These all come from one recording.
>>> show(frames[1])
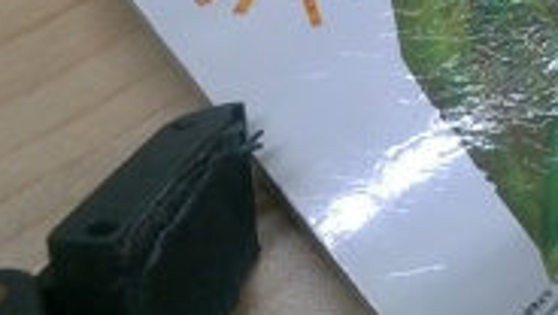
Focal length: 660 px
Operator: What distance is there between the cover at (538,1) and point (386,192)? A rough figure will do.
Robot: 4 cm
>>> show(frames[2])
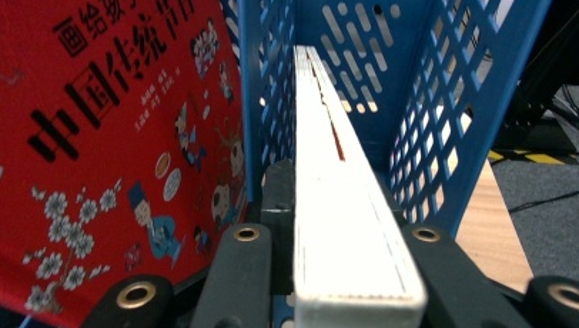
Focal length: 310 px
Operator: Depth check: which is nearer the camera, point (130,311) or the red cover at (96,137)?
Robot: point (130,311)
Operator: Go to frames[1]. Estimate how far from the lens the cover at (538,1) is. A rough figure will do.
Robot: 10 cm
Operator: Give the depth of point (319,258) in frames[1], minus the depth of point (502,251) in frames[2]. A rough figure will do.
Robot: -13 cm
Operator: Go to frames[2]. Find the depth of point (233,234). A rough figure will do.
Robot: 7 cm
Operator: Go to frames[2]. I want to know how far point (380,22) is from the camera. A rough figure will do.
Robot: 20 cm
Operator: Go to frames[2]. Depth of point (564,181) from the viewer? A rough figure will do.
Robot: 101 cm
